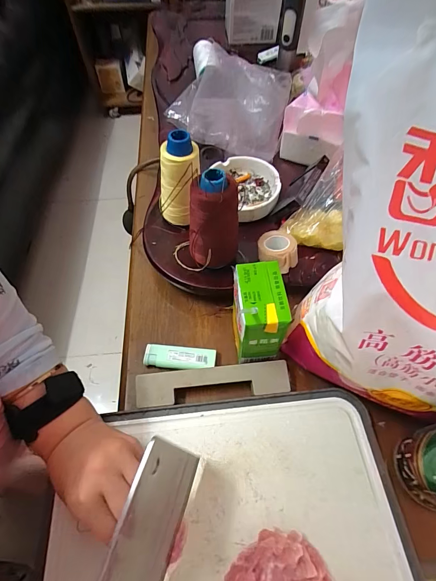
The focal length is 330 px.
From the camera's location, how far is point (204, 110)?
48.6 centimetres

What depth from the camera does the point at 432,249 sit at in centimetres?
18.9

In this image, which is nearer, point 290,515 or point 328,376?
point 290,515

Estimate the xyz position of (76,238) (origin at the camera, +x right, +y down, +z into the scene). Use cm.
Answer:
(-54.1, -19.8, 124.9)

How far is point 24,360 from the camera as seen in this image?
272 mm

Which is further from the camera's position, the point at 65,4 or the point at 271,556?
the point at 65,4

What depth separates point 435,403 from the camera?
9.71 inches

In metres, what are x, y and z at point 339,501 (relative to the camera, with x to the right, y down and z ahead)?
(0.105, 0.182, 0.282)

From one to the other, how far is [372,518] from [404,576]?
4.0 cm

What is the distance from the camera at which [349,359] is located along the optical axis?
0.25 meters

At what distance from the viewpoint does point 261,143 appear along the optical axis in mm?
498

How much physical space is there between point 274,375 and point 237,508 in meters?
0.12

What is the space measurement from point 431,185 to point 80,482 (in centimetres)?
29.6

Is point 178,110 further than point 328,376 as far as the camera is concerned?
Yes

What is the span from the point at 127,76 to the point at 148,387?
1.38 metres

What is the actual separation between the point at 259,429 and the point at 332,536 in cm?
9.9

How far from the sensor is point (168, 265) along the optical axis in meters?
0.40

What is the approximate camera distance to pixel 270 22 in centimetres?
56.4

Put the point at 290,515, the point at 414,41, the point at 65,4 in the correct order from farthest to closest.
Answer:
the point at 65,4
the point at 290,515
the point at 414,41

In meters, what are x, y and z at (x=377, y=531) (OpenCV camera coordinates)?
(0.132, 0.199, 0.270)

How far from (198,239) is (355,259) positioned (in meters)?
0.19

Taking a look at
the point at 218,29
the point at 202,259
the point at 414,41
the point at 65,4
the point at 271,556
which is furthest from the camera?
the point at 65,4

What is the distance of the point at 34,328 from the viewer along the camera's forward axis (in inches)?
11.49
